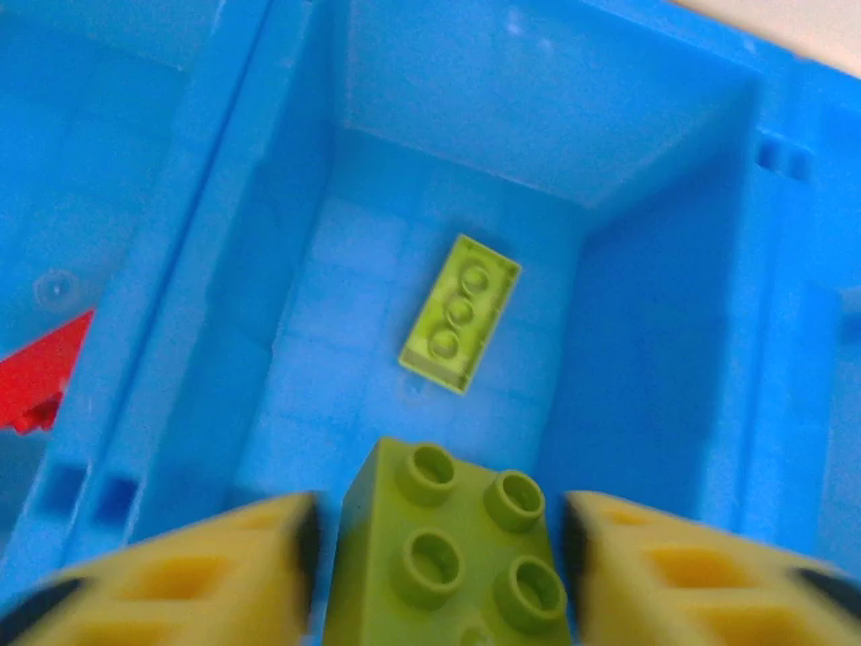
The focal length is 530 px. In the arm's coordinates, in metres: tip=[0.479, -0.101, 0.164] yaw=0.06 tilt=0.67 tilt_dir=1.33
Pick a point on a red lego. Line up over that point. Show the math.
Red lego: at (34, 376)
Spot straight below the gripper: (439, 519)
Error right in the image ≈ -0.116 m
Error up in the image ≈ 0.034 m
Image right, in the arm's axes = (cos(yaw), sin(yaw)) = (cos(0.06), sin(0.06)) = (0.998, 0.060)
Image up, in the arm's axes = (-sin(yaw), cos(yaw)) = (-0.060, 0.998)
Move = error right · image right + error up · image up = -0.116 · (0.998, 0.060) + 0.034 · (-0.060, 0.998) = (-0.118, 0.027) m
Target = tip + move = (0.479, -0.101) + (-0.118, 0.027) = (0.361, -0.074) m
Distance to move = √((-0.118)² + 0.027²) = 0.121 m
Already lined up (within 0.02 m)? 0.121 ≥ 0.02, so no
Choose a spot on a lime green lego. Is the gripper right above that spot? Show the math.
Lime green lego: at (452, 330)
Spot straight below the gripper: (439, 519)
Error right in the image ≈ 0.035 m
Error up in the image ≈ 0.057 m
Image right, in the arm's axes = (cos(yaw), sin(yaw)) = (cos(0.06), sin(0.06)) = (0.998, 0.060)
Image up, in the arm's axes = (-sin(yaw), cos(yaw)) = (-0.060, 0.998)
Move = error right · image right + error up · image up = 0.035 · (0.998, 0.060) + 0.057 · (-0.060, 0.998) = (0.032, 0.059) m
Target = tip + move = (0.479, -0.101) + (0.032, 0.059) = (0.511, -0.042) m
Distance to move = √(0.032² + 0.059²) = 0.067 m
Lined up (within 0.02 m)? 0.067 ≥ 0.02, so no
